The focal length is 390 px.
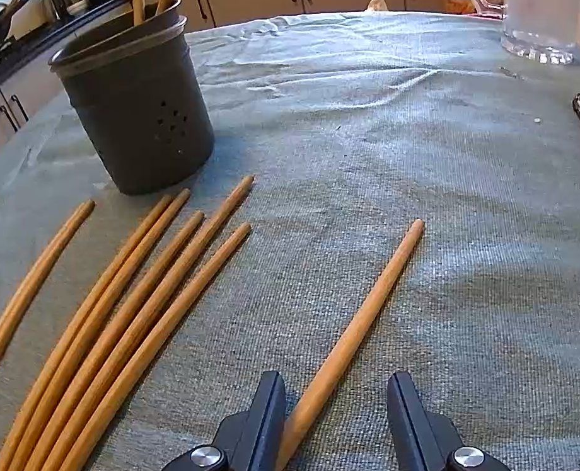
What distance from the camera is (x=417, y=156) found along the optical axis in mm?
208

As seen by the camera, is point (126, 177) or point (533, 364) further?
point (126, 177)

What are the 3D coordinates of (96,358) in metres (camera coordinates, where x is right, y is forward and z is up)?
(-0.087, 0.149, -0.051)

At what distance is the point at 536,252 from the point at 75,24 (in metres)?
1.551

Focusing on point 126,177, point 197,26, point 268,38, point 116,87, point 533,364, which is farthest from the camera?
point 197,26

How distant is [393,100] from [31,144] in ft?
1.294

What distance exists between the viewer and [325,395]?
0.401 feet

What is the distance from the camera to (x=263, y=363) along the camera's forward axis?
0.139m

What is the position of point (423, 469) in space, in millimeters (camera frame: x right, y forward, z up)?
(28, 69, -50)

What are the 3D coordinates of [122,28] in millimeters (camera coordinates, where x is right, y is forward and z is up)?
(-113, 214, 140)

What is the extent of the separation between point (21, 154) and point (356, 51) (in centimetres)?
37.9

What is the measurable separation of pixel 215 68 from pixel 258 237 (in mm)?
258

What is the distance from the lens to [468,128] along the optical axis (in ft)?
0.726

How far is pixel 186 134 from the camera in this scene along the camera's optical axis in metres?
0.222

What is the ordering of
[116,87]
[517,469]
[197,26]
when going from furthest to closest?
1. [197,26]
2. [116,87]
3. [517,469]

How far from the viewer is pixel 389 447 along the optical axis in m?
0.107

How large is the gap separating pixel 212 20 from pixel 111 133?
1463mm

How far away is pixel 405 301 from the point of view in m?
0.145

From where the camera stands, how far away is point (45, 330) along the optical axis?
174 millimetres

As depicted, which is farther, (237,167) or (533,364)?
(237,167)

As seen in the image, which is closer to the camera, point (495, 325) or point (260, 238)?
point (495, 325)

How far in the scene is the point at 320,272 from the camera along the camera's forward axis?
0.164 meters
